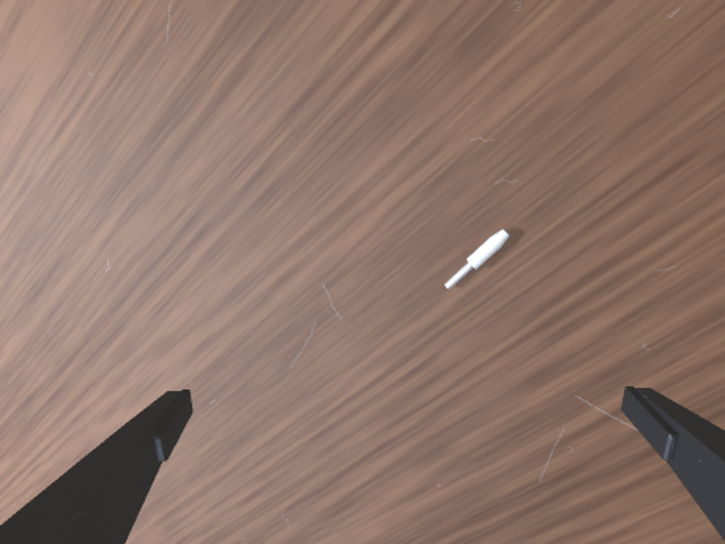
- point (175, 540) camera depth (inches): 15.4
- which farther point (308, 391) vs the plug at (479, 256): point (308, 391)
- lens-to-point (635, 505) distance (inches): 11.2
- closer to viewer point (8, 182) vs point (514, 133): point (514, 133)
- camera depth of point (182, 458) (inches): 14.5
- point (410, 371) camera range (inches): 12.0
